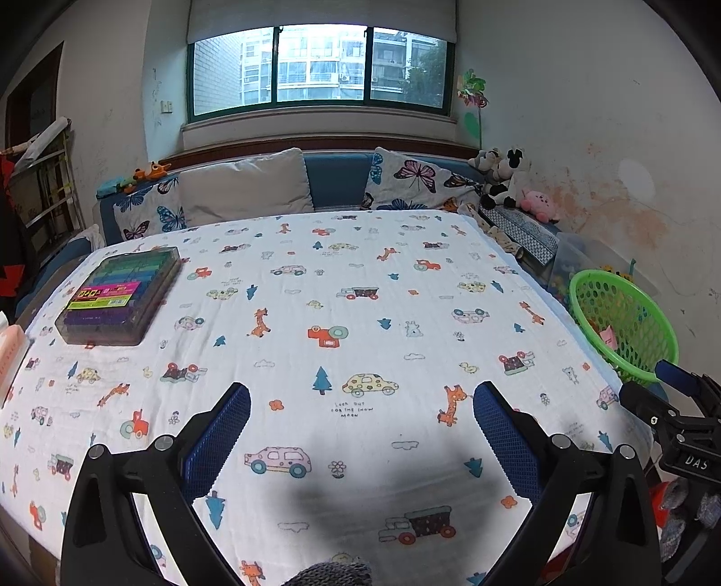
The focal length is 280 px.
From the camera, how far is the surface at x=425, y=74?
Answer: ~1.58 m
What's the distance to the surface at x=214, y=115 from the camera position?
Answer: ~1.48 m
Of the surface at x=400, y=326 and the surface at x=438, y=157, which sits deeper in the scene?
Answer: the surface at x=438, y=157
Give me the depth of the surface at x=333, y=190.
Answer: ~1.24 m
The surface at x=415, y=75 is how far from the surface at x=512, y=112?
Answer: ~0.93 m
